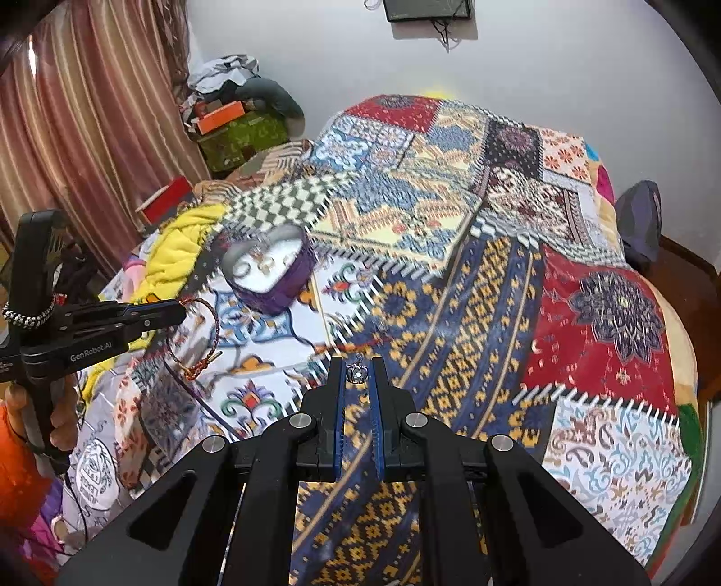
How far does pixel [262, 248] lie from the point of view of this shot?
0.298 metres or so.
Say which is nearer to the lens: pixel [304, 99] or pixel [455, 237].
Pixel [455, 237] is nearer.
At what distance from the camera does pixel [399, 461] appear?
0.064 metres from the camera.
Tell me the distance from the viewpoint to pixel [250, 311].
Roughly 0.277 metres.
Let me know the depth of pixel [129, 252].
Estimated at 1.351 metres.
